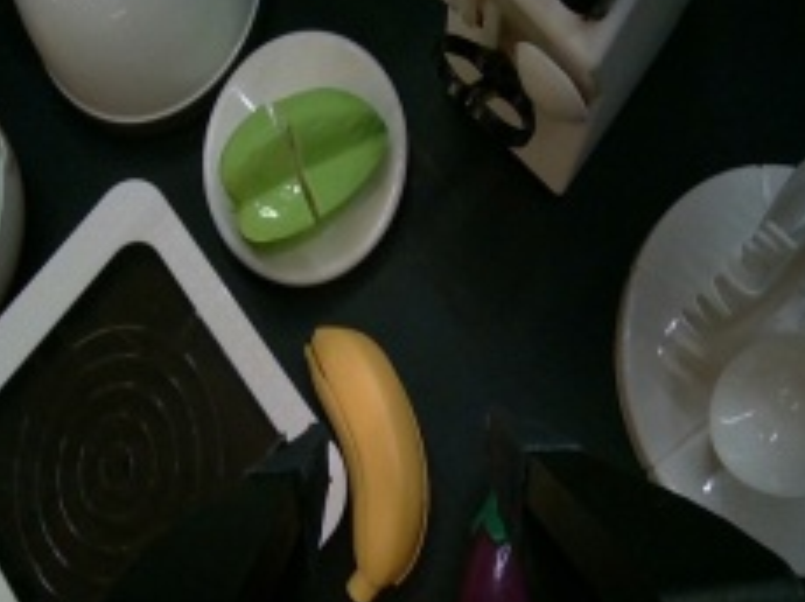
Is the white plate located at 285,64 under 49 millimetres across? no
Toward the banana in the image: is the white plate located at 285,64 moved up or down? down
